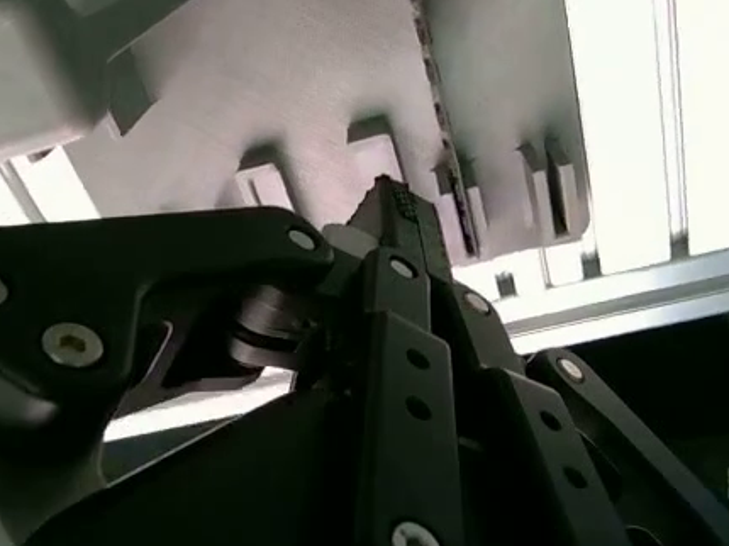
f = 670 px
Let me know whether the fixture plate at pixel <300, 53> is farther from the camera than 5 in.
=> Yes.
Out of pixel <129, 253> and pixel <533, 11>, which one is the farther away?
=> pixel <533, 11>
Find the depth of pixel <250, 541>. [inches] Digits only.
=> 2.6
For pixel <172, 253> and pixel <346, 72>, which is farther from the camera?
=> pixel <346, 72>
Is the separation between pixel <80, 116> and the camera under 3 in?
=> No.
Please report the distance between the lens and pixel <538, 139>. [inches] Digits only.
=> 10.8
